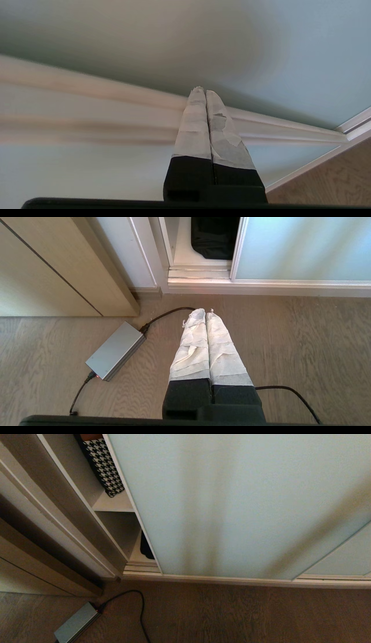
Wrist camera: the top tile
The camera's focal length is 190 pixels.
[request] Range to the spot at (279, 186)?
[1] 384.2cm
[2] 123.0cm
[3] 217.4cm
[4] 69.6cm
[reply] 4
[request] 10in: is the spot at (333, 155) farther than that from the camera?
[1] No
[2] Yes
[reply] 2
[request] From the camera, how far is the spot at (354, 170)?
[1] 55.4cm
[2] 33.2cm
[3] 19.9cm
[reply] 1
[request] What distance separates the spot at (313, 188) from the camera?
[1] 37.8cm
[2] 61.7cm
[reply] 2
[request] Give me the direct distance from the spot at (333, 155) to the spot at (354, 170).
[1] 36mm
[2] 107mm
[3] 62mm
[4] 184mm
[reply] 3
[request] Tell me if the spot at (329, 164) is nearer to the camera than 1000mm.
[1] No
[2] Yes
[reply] 2
